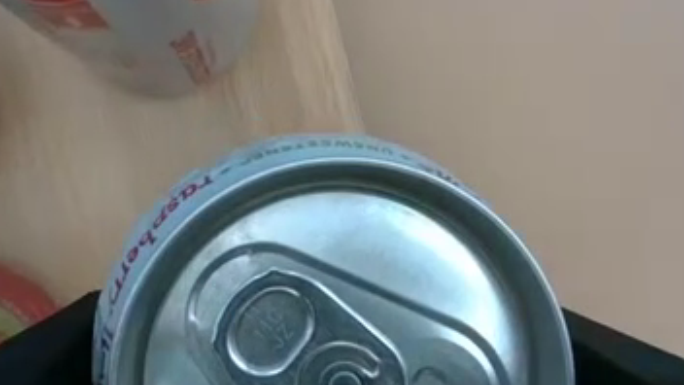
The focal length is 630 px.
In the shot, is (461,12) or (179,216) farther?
(461,12)

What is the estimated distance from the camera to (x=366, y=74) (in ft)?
0.89

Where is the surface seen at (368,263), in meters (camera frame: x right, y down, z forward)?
(0.003, 0.009, 0.081)

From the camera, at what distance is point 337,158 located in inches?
3.14

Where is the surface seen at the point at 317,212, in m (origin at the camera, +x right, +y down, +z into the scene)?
(-0.003, 0.003, 0.080)

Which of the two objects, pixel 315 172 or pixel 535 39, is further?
pixel 535 39

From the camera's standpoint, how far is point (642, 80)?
281 millimetres

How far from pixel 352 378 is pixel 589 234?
22.3cm

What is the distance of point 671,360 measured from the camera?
0.08m

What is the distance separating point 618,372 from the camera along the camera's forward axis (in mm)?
81

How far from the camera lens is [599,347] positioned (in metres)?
0.09

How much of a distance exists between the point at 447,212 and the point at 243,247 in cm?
2.6

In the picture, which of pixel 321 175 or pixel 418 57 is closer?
pixel 321 175

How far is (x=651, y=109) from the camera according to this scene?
0.28 meters

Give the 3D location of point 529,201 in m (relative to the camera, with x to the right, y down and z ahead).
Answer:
(0.077, 0.004, 0.277)

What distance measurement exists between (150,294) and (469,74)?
225 millimetres

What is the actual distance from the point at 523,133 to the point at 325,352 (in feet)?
0.72

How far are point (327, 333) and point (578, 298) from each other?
22.2cm

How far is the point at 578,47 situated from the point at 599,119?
1.24 inches

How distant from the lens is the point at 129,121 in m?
0.20

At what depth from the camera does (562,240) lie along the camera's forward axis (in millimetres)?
277
